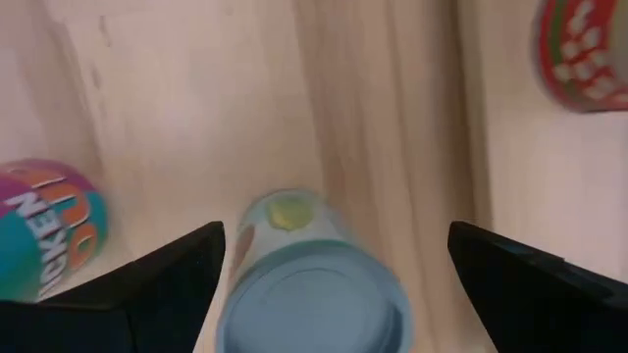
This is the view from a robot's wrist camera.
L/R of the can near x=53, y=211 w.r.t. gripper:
Left.
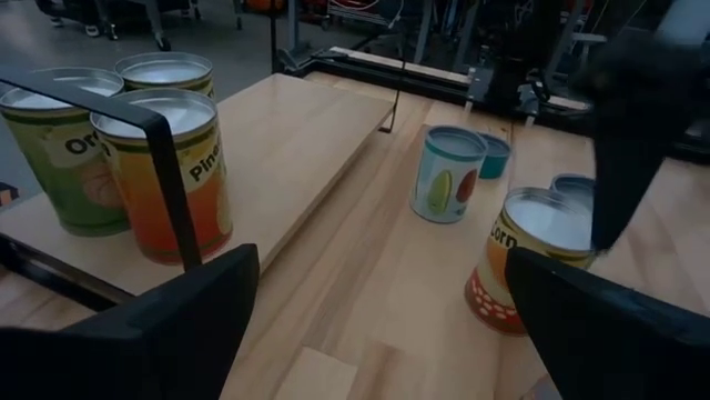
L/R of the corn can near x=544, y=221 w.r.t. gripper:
Right.
